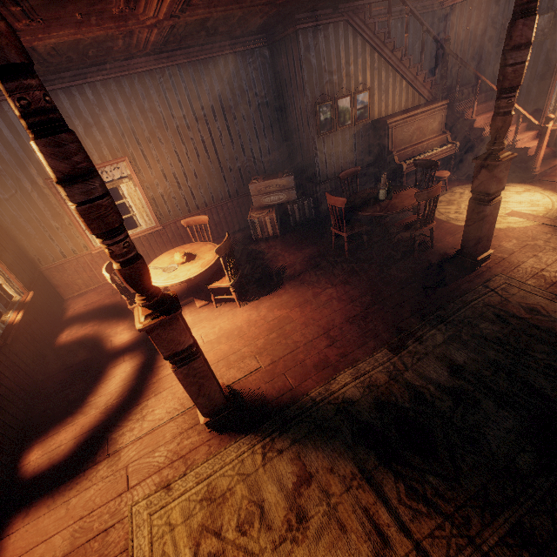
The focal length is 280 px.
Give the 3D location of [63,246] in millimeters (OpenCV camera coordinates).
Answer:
(-4695, -692, 6070)

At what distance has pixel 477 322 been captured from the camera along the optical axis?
3551mm

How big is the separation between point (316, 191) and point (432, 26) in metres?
6.05

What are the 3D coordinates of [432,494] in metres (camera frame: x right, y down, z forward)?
(1.26, 1.76, 2.27)

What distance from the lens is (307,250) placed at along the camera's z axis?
6.02 meters

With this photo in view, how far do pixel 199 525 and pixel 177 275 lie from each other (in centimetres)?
323

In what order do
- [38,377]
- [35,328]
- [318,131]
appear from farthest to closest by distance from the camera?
[318,131]
[35,328]
[38,377]

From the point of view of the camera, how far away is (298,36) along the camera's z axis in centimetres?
528

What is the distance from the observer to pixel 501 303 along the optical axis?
3.71m

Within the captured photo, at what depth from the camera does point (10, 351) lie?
410cm

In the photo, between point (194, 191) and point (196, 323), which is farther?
point (194, 191)

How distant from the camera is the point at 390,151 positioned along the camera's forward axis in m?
6.64

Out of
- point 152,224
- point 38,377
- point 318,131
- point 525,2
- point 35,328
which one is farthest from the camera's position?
point 152,224

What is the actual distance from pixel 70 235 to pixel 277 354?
5383 millimetres

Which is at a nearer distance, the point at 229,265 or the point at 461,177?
the point at 229,265

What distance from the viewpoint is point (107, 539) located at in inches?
99.3

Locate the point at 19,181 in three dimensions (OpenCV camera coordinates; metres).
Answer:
(-4.94, -1.85, 5.31)

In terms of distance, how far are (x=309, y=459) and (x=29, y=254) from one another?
22.2 feet

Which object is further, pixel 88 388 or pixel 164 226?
pixel 164 226

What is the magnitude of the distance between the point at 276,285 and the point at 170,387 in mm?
2426

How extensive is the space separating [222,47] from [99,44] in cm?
285

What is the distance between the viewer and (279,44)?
5879 millimetres

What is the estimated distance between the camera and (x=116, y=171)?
231 inches
